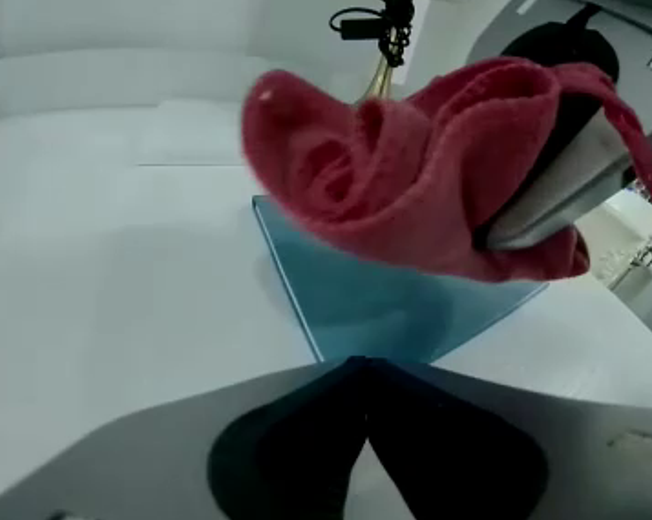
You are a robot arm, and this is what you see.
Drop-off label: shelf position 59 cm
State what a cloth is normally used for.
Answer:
Wiping or drying things.
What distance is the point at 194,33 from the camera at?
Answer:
Close to 28.6 cm.
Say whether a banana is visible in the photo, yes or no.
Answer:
No, there isn't one.
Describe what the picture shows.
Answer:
A wrist or gripper camera view shows a red cloth held up by another gripper above a white surface with a flat teal, glassy-looking panel on it.
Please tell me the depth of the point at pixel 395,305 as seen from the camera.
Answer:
14.4 cm from the camera.
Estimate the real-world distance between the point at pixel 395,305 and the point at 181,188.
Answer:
About 17.2 cm apart.
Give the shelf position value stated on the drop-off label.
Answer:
59 cm
